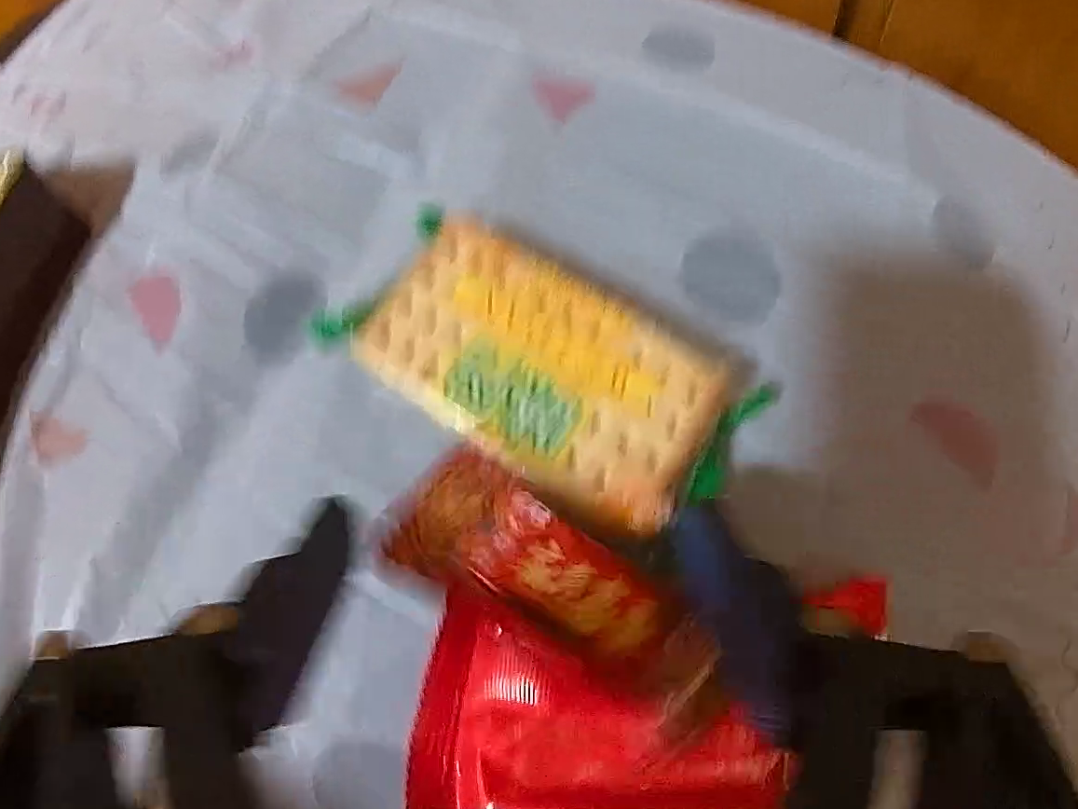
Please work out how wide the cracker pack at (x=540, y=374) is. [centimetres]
Around 5.0 centimetres across.
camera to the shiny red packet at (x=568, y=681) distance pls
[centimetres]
That's 10.7 centimetres.
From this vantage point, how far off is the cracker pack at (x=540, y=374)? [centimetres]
I'd say 13.3 centimetres.
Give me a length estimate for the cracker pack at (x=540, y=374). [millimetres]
Best guess, 96 millimetres.
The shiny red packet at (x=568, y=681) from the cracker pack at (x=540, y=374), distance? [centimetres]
Around 7.0 centimetres, point to point.
